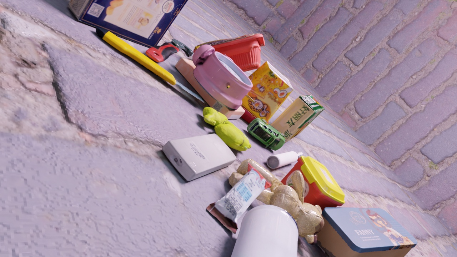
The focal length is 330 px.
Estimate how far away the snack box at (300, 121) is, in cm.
92.0
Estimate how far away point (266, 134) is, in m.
0.68
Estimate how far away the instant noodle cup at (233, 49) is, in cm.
80.4
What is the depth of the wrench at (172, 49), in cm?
69.7
